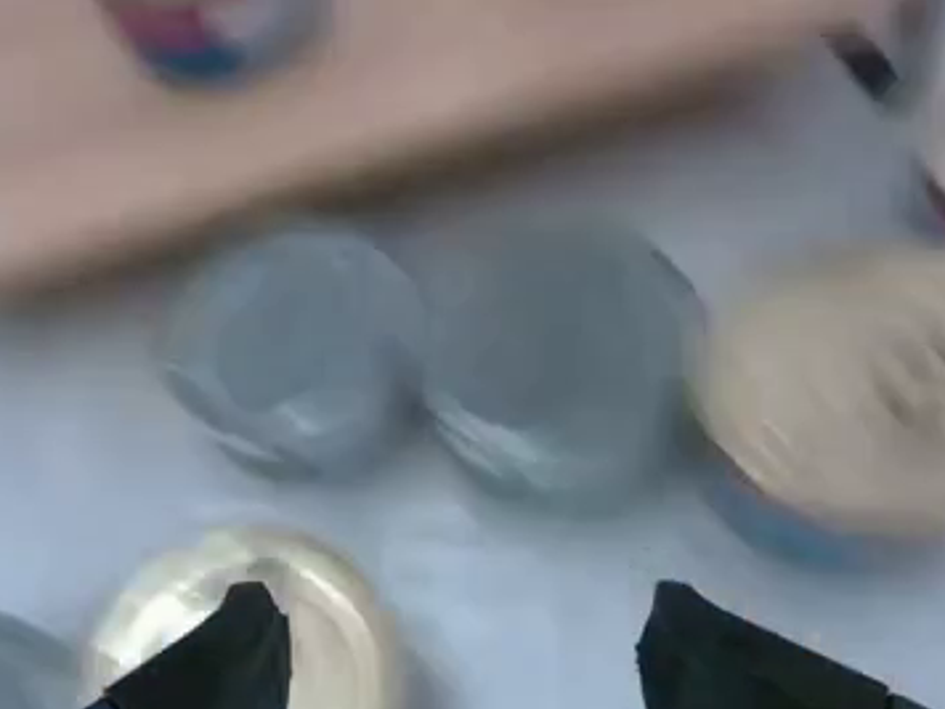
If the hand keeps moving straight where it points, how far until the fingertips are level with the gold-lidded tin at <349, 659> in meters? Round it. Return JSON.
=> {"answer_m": 0.10}
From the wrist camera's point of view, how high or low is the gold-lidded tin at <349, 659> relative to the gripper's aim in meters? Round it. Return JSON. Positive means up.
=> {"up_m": -0.06}
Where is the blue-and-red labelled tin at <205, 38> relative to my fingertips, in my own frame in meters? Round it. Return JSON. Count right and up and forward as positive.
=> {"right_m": -0.08, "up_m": 0.10, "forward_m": 0.25}
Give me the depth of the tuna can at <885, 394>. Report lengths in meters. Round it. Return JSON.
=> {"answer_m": 0.21}
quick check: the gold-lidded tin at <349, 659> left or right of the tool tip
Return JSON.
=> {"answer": "left"}
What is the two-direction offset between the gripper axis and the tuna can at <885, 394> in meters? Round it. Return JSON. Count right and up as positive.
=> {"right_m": 0.12, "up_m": 0.00}
